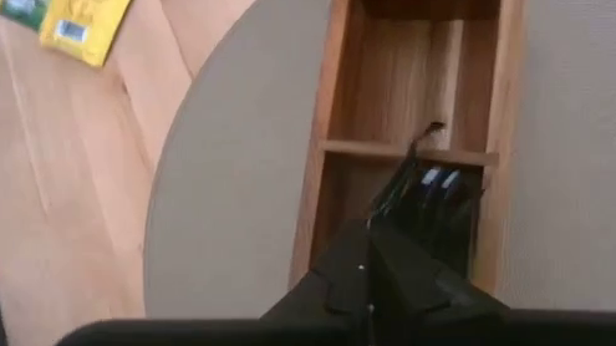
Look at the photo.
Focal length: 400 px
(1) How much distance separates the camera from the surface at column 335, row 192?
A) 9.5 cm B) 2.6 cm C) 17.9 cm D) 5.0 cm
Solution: C) 17.9 cm
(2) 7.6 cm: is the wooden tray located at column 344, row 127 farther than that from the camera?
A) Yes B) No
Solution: A) Yes
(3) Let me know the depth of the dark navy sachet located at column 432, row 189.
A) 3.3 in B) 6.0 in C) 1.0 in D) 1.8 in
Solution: B) 6.0 in
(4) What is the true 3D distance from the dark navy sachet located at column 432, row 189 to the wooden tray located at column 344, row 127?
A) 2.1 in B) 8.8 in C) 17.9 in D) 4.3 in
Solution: A) 2.1 in
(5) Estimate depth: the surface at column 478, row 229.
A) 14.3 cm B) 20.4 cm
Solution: A) 14.3 cm
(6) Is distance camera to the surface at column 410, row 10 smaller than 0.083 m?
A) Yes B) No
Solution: B) No
